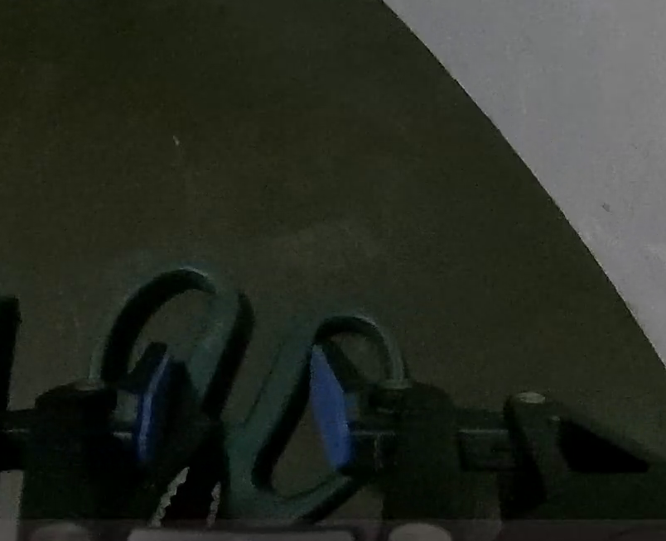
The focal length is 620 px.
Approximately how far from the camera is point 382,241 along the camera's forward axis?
0.680ft

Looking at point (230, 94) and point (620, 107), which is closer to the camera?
point (620, 107)

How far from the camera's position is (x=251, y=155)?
23.1 centimetres

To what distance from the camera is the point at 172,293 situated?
171 millimetres

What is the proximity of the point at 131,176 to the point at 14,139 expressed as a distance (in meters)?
0.060

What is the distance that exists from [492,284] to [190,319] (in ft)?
0.325

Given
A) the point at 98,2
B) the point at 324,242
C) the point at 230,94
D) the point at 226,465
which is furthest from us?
the point at 98,2

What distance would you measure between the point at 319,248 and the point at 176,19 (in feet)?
0.582

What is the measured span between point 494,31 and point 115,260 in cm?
19.2

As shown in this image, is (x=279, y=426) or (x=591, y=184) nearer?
(x=279, y=426)

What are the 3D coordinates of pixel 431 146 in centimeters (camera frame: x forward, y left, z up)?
(24.5, -4.1, 5.0)

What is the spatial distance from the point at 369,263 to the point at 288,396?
7.1 cm

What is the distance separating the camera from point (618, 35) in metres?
0.187

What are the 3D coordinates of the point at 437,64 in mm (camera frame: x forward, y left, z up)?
(289, -54, 100)

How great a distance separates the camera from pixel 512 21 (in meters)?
0.243

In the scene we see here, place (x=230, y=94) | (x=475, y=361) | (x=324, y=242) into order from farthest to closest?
(x=230, y=94) → (x=324, y=242) → (x=475, y=361)

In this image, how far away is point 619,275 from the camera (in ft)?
0.714

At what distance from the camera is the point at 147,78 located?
26.0cm

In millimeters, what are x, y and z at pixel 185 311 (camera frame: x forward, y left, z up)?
(165, 40, -12)

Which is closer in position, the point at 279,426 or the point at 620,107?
the point at 279,426

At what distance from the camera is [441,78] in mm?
280

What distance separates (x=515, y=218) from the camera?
0.728 ft

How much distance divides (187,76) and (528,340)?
0.185m
